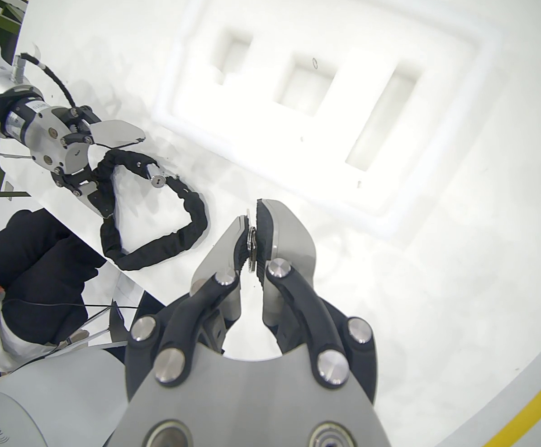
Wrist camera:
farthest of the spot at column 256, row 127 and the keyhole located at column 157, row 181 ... keyhole located at column 157, row 181
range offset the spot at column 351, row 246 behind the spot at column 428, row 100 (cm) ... 7.3
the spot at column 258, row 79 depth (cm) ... 22.3
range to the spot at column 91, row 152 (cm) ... 34.3
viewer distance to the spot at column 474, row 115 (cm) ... 20.5
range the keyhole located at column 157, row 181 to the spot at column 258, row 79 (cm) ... 17.1
